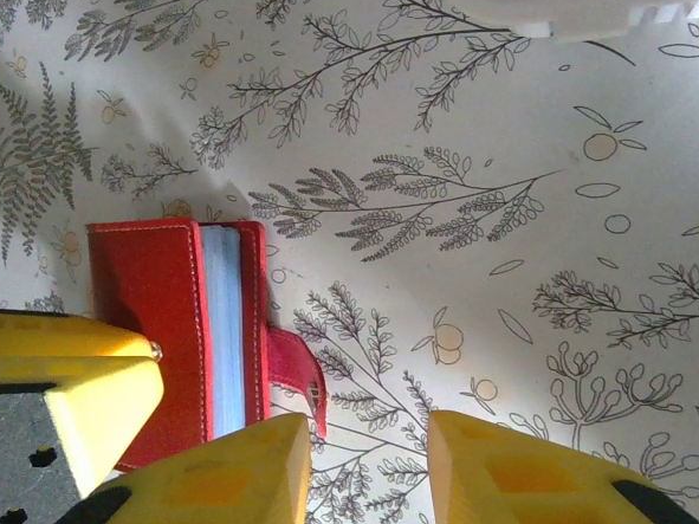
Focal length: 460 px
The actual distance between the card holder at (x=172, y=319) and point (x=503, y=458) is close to 13.7 cm.
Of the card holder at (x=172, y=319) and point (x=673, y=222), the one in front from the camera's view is point (x=673, y=222).
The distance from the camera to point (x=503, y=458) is 7.1 cm.
